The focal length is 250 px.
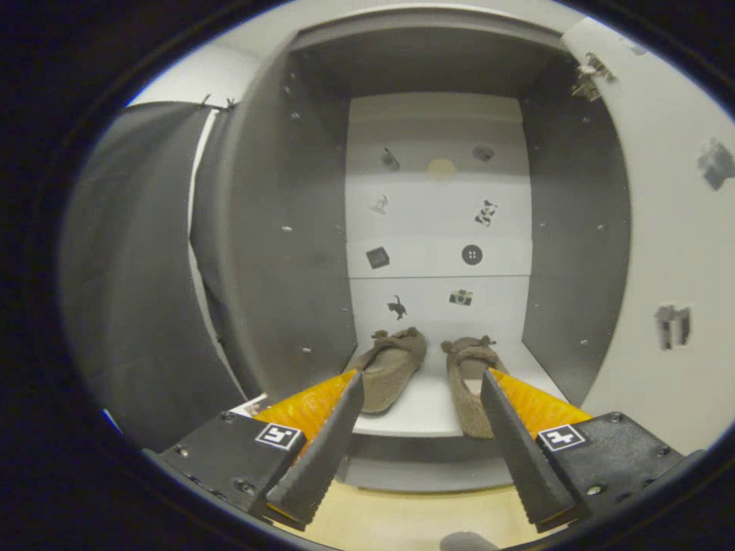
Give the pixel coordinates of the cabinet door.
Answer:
(687, 252)

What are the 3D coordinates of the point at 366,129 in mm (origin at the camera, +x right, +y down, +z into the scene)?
(-21, -346, 441)

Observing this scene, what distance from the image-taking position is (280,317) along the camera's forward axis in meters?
0.261

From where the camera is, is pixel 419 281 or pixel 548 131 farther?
pixel 419 281

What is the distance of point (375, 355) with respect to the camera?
38.3 centimetres

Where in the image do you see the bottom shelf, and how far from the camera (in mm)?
(421,410), 298 mm

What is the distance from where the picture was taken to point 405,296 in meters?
0.480

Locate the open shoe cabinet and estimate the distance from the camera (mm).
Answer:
(290, 229), 285 mm

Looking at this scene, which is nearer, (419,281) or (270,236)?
(270,236)

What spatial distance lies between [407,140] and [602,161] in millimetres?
365

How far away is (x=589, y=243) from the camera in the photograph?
206mm

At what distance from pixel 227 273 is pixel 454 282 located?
38.7cm

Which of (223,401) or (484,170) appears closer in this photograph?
(484,170)

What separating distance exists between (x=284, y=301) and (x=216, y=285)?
0.777m

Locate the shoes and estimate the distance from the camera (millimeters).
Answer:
[400, 370], 316 millimeters

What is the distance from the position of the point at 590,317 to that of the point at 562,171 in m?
0.237

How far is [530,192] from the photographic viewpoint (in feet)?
1.255

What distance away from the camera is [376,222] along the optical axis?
46.8cm

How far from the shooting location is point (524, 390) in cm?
9.7

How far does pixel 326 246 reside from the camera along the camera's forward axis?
0.389 metres

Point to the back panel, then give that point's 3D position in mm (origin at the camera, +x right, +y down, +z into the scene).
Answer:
(435, 221), at (122, -116, 442)

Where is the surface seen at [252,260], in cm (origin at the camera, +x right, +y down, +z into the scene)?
(-11.0, -1.7, 22.0)
